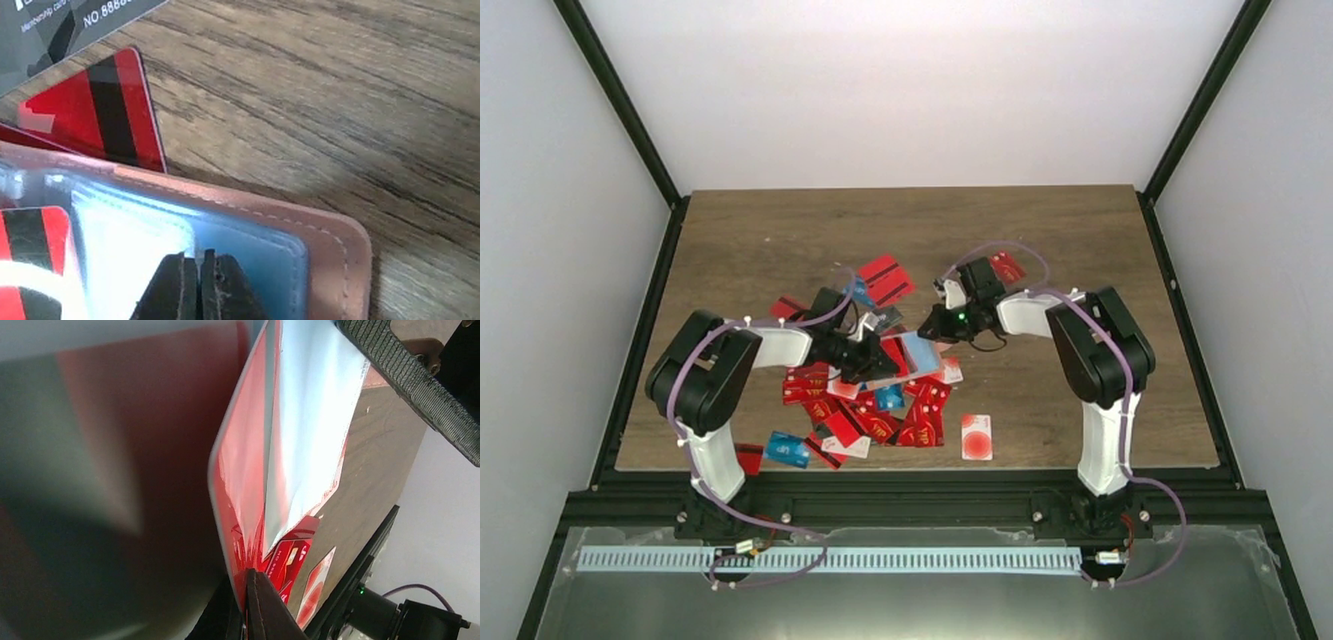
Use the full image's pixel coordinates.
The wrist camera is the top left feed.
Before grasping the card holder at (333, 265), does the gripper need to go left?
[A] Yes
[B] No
B
